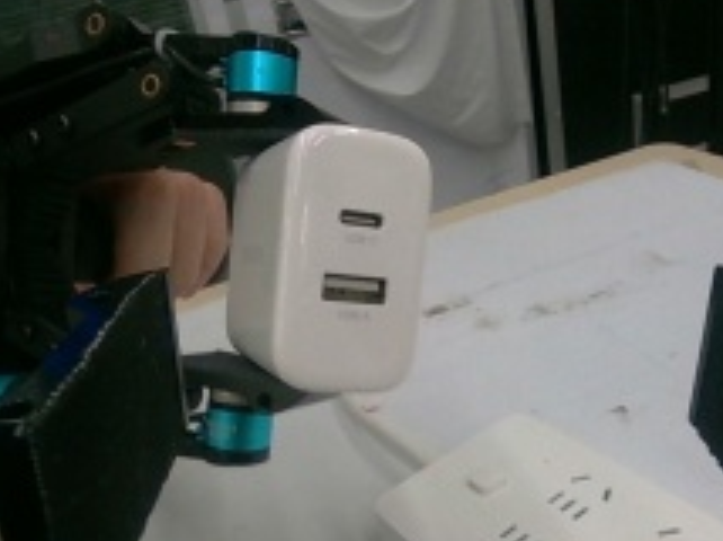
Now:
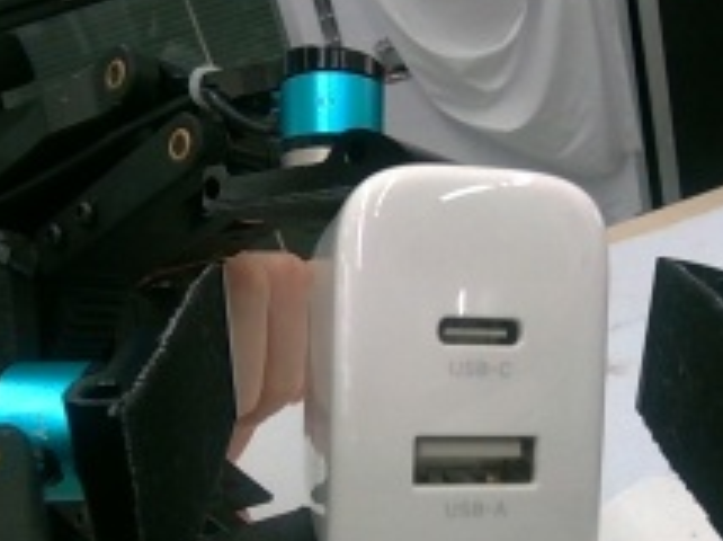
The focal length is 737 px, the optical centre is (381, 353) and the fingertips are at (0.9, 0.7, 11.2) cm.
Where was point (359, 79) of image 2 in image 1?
[283, 58]
